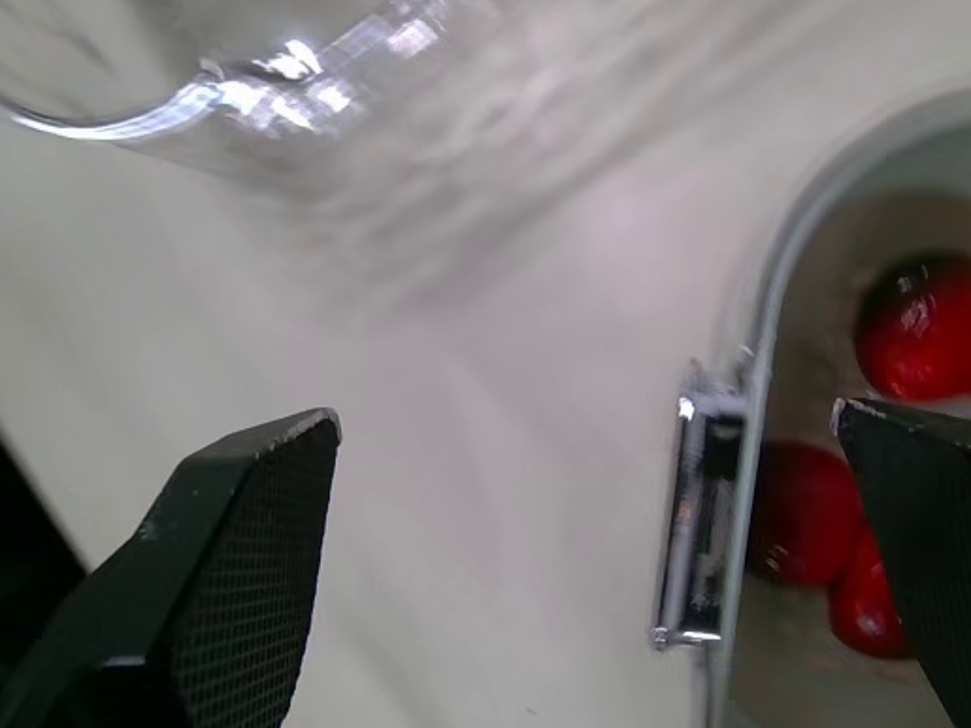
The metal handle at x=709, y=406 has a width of 0.011 m.
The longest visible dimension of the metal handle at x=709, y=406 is 0.046 m.
